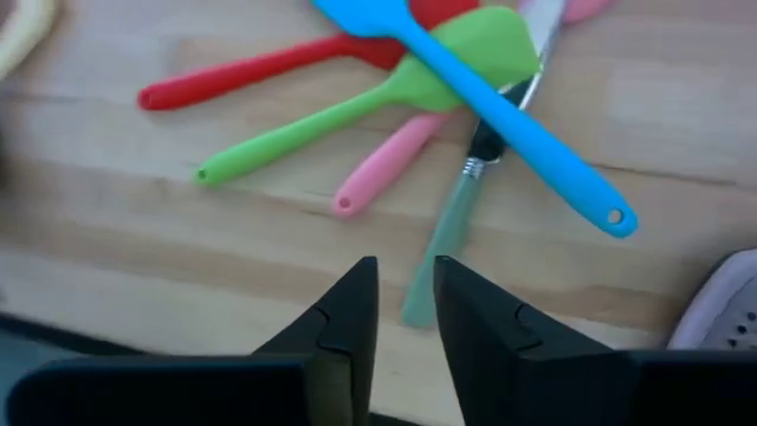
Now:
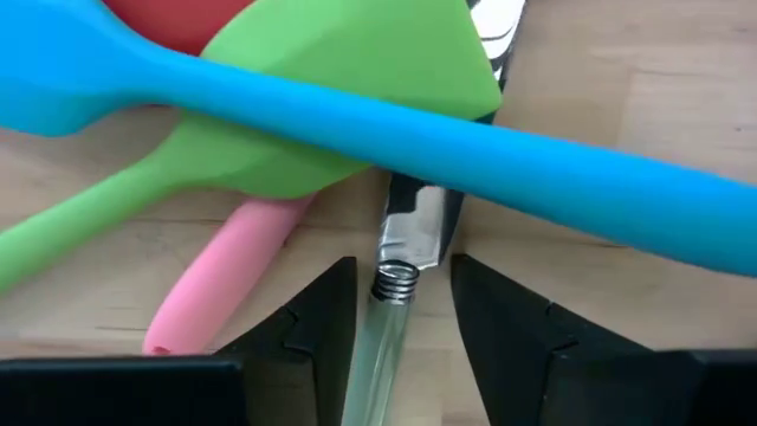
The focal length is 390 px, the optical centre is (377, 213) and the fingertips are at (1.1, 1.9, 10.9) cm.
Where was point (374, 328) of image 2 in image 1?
[459, 190]
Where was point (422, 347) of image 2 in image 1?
[485, 224]
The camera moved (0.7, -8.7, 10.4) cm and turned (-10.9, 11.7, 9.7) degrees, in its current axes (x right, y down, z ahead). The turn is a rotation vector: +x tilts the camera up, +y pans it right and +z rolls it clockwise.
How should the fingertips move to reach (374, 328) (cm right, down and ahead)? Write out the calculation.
Same point in image 1: (459, 190)
Lens distortion: small
With the camera's turn undone = (459, 190) rotated by (10.9, -11.7, -9.7) degrees = (368, 108)
Parallax in y = 108 - 328 = -220 px
Pixels from centre = 108 - 213 = -105 px
Depth = (focal length * move down - pixels from centre * move ahead) / parallax = (390 * (-8.7) - (-105) * 10.4) / (-220) = (-3393 - (-1092)) / (-220) = -2301 / (-220) = 10.5 cm
Right of the camera = (x - centre x) * depth / focal length = (374 - 377) * 10.5 / 390 = -0.1 cm
Down from the camera = (y - centre y) * depth / focal length = (328 - 213) * 10.5 / 390 = 3.1 cm
From the fingertips = (right, down, depth) - fingertips = (-0.1, 3.1, 10.5) - (1.1, 1.9, 10.9) = (-1.2, 1.2, -0.4) cm
Would closing now pinch that exact spot? maybe
